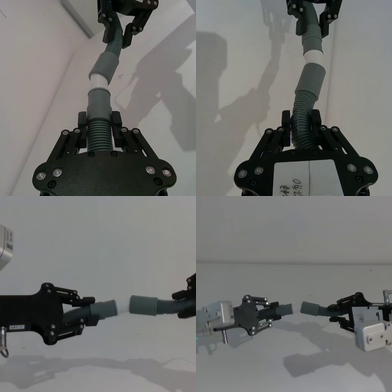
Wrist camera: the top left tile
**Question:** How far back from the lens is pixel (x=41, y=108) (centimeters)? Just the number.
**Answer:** 63

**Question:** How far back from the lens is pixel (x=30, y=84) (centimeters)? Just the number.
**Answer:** 62

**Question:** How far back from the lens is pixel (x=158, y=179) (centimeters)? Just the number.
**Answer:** 11

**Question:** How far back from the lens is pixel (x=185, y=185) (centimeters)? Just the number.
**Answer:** 21

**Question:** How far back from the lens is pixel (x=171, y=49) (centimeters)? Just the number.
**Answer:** 42

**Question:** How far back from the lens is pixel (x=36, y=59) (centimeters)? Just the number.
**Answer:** 68

